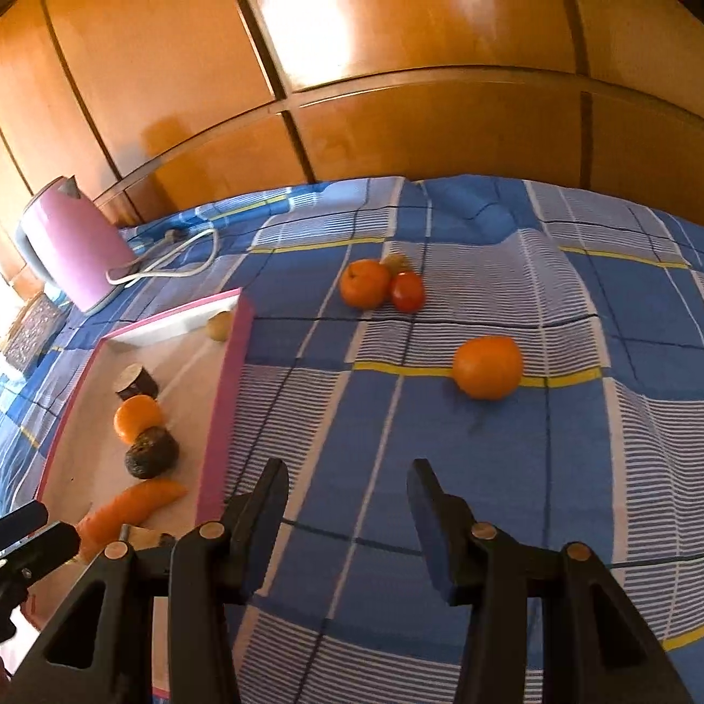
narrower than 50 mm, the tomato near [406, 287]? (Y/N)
Y

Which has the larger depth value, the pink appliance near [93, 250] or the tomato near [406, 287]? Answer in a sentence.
I think the pink appliance.

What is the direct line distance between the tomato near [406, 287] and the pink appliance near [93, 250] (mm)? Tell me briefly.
About 486 mm.

